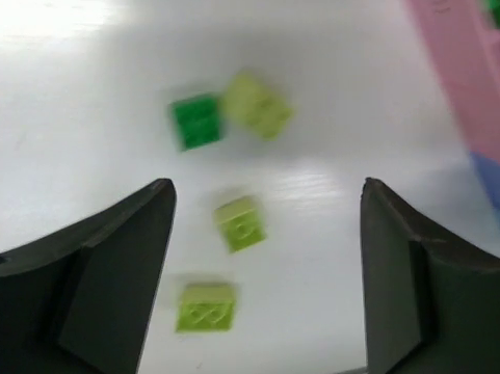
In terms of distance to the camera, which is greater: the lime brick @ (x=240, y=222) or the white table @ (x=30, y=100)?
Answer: the lime brick
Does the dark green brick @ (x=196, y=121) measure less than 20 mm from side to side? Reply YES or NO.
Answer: NO
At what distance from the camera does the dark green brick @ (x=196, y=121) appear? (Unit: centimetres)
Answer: 27.6 cm
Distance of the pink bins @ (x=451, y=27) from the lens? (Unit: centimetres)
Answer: 28.6 cm
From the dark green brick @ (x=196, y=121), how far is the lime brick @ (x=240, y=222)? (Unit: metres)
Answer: 0.087 m
